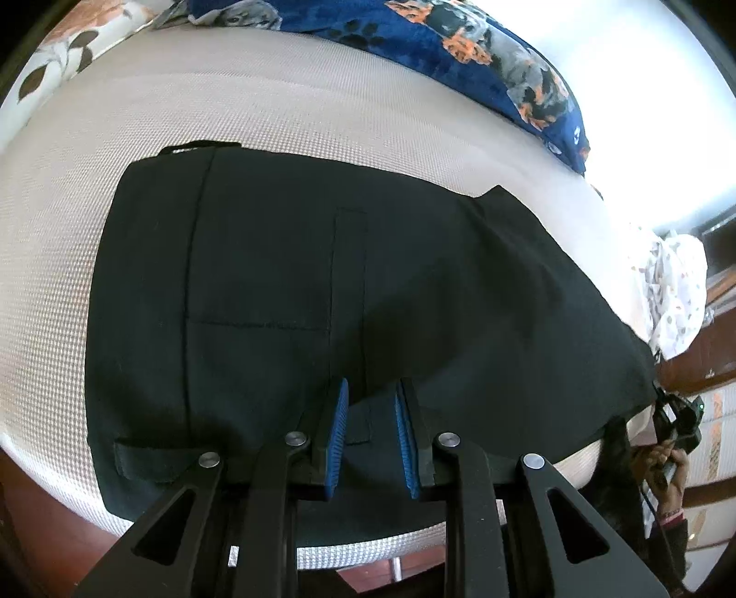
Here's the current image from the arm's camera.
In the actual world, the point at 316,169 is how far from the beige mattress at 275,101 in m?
0.107 meters
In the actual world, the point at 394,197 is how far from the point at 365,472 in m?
0.154 meters
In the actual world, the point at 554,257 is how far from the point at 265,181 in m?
0.261 meters
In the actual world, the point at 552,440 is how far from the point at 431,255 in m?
0.173 meters
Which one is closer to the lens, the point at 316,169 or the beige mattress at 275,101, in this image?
the point at 316,169
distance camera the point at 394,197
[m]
0.165 meters
